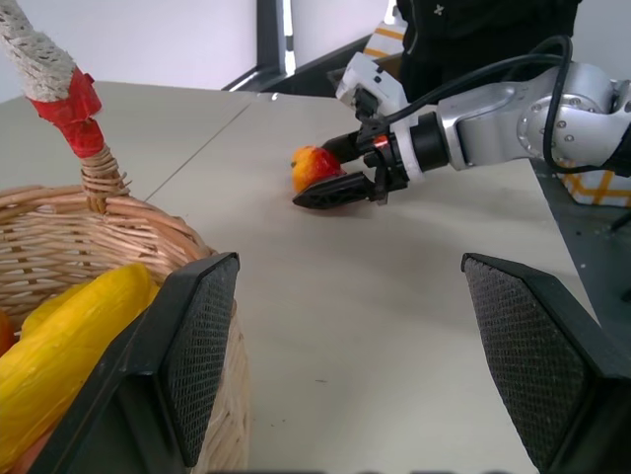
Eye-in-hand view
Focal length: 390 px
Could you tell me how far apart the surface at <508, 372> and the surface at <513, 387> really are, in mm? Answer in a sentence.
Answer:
The vector from the surface at <508, 372> to the surface at <513, 387> has a length of 3 mm.
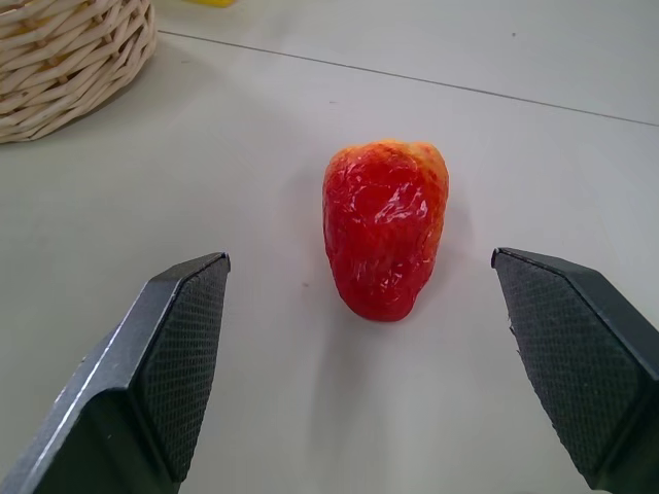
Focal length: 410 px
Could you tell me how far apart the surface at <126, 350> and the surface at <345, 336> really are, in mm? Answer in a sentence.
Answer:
The vector from the surface at <126, 350> to the surface at <345, 336> has a length of 104 mm.
